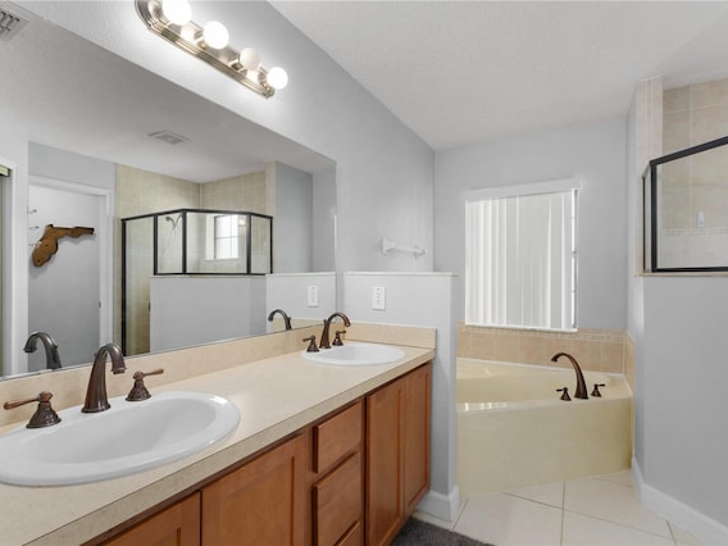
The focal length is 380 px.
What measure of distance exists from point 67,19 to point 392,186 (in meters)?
2.06

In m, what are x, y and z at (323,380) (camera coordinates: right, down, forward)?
(-0.14, 0.38, 1.36)

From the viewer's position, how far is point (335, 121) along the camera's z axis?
2.17 metres

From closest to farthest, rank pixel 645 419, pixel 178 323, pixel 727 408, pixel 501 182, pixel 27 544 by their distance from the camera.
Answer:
pixel 27 544 → pixel 178 323 → pixel 727 408 → pixel 645 419 → pixel 501 182

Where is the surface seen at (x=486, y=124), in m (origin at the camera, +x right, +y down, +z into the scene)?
(0.99, -1.19, 3.05)

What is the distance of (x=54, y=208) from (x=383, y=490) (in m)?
1.48

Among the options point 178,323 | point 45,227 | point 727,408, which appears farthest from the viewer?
point 727,408

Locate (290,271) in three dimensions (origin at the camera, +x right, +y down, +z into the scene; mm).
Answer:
(-369, -10, 1907)

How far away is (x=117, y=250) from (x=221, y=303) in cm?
42

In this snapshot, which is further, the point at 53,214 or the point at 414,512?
the point at 414,512

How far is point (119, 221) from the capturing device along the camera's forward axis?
1.25 metres

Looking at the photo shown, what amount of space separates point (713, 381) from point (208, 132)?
2.45 meters

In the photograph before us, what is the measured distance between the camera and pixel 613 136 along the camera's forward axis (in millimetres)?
2907

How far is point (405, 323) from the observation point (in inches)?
79.0

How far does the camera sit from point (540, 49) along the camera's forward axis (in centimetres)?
208

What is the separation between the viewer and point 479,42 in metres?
2.02

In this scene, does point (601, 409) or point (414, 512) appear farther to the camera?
point (601, 409)

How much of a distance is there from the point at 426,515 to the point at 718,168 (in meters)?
2.50

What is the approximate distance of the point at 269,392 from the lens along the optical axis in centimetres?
120

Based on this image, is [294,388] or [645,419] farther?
[645,419]

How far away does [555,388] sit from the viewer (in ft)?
9.31

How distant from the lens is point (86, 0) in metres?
1.09

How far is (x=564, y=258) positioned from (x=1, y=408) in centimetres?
332
